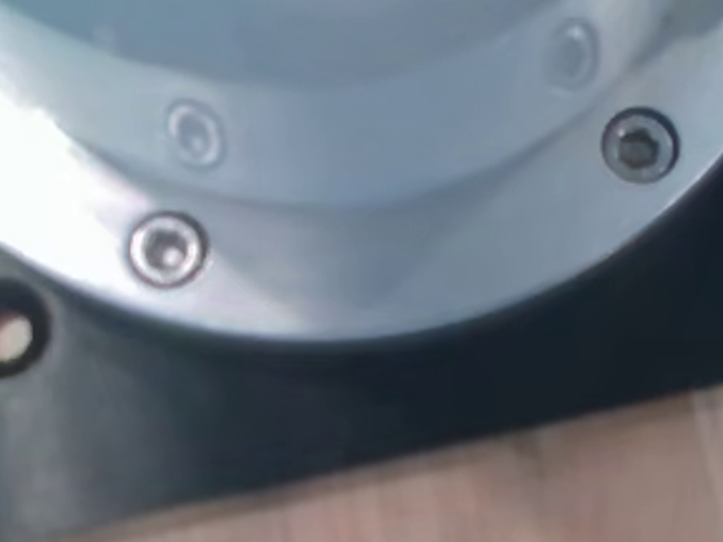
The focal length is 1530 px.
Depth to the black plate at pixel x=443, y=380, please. Approximately 163 millimeters.
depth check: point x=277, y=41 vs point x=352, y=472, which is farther Point x=352, y=472.
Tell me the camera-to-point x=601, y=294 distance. Approximately 166 millimeters.
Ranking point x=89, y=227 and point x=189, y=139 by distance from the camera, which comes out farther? Point x=89, y=227.
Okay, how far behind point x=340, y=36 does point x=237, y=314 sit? Approximately 65 millimeters.
